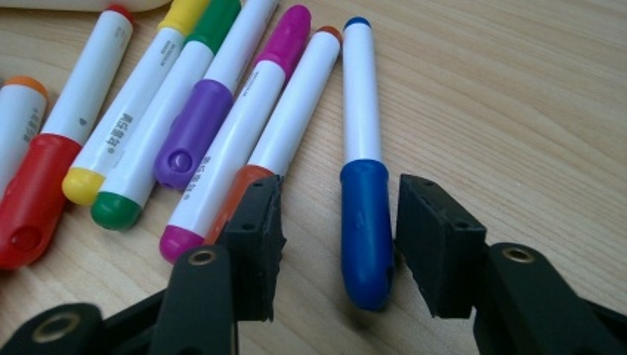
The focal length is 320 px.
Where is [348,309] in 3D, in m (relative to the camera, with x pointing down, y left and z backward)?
(0.041, -0.011, -0.100)

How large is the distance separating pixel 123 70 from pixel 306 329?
0.468 ft

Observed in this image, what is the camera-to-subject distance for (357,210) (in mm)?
89

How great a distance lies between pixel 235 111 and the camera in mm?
120

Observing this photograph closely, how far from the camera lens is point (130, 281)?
0.342 ft

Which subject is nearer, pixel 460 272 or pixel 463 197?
pixel 460 272

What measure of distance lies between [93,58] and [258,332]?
13.0 cm

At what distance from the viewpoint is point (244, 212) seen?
0.072 meters

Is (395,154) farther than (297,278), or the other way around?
(395,154)

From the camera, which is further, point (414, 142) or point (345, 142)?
point (414, 142)

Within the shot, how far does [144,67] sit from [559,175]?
17.2 centimetres

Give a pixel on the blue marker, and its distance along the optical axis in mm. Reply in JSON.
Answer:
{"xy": [364, 215], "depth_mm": 87}

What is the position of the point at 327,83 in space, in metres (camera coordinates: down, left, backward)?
(-0.045, -0.007, -0.151)

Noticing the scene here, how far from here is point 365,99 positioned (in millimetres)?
112

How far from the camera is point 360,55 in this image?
0.432 feet

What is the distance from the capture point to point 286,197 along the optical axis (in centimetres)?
12.0

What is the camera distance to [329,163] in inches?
5.03

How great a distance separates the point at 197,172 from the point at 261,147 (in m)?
0.023
